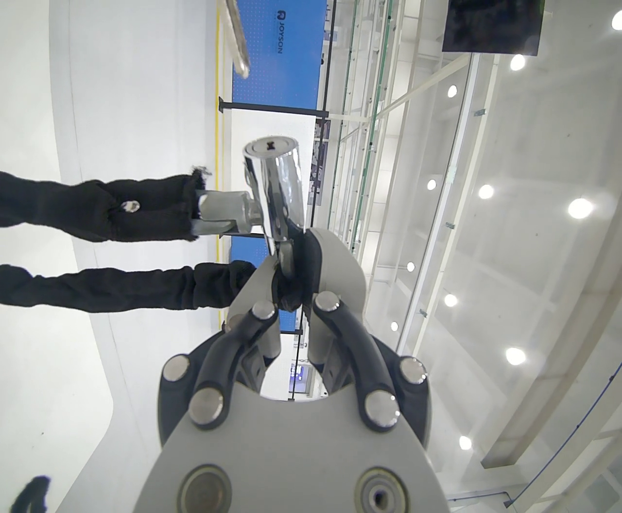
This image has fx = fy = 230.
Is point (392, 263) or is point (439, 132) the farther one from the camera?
Point (392, 263)
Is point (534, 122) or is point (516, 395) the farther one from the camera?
Point (516, 395)
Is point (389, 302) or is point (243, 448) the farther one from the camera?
Point (389, 302)
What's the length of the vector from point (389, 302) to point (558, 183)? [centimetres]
348 centimeters
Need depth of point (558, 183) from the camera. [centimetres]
290 centimeters
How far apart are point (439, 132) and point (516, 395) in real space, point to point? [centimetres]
446 centimeters
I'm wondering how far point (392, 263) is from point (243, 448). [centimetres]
531 centimeters
